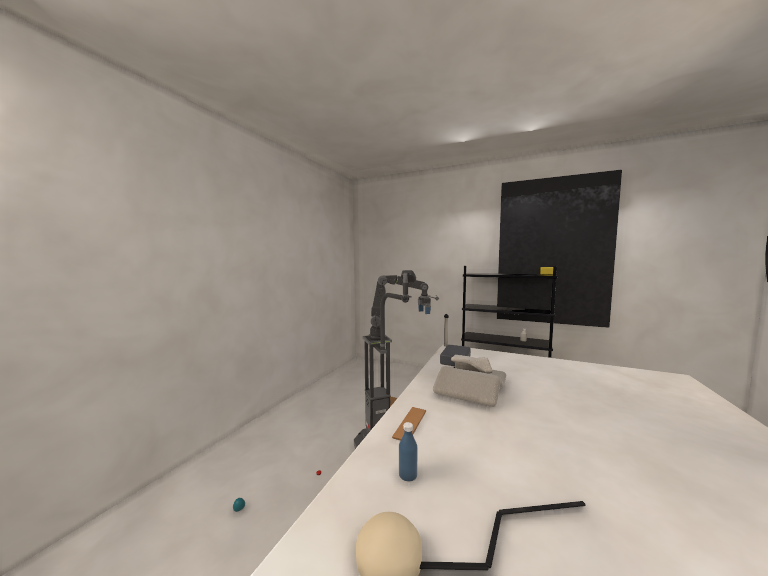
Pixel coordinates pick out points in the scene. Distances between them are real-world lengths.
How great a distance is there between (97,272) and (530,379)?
276.6cm

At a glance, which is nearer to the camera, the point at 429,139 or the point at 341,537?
the point at 341,537

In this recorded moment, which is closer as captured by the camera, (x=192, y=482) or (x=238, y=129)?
(x=192, y=482)

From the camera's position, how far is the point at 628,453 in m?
1.15

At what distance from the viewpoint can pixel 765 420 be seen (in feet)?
7.92

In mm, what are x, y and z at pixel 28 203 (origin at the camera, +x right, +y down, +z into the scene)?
(-1777, -422, 1387)

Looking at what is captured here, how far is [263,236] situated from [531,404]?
101.14 inches

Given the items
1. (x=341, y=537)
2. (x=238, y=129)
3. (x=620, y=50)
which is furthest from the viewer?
(x=238, y=129)

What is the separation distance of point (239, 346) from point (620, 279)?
3851 millimetres

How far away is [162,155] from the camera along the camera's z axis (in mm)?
1902

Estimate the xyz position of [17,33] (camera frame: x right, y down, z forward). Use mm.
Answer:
(-1766, -1226, 1337)

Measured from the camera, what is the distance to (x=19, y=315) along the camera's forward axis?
1375 millimetres

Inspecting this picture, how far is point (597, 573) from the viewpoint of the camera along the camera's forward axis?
0.72 m

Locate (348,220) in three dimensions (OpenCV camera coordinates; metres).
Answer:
(-0.519, -0.986, 4.055)

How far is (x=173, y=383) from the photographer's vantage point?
201.9cm

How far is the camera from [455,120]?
236.2 cm

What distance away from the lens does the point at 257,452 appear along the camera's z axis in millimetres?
2216

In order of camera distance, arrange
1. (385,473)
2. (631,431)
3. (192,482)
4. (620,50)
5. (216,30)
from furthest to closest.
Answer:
(192,482) > (620,50) > (216,30) > (631,431) > (385,473)

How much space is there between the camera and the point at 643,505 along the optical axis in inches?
35.90

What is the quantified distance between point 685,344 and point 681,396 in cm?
166.8

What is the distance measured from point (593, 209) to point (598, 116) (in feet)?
3.00

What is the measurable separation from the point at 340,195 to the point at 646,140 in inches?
132.78

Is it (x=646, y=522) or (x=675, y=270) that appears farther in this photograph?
(x=675, y=270)
